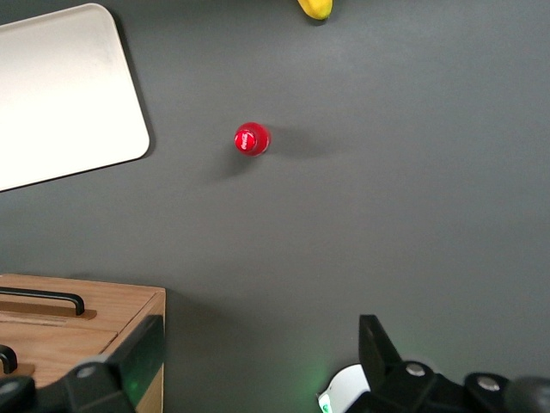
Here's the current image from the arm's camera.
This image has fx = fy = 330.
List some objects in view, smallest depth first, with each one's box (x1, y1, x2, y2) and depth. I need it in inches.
- red bottle: [235, 122, 271, 157]; 16.8 in
- wooden drawer box: [0, 274, 166, 413]; 19.0 in
- white tray: [0, 3, 150, 190]; 23.5 in

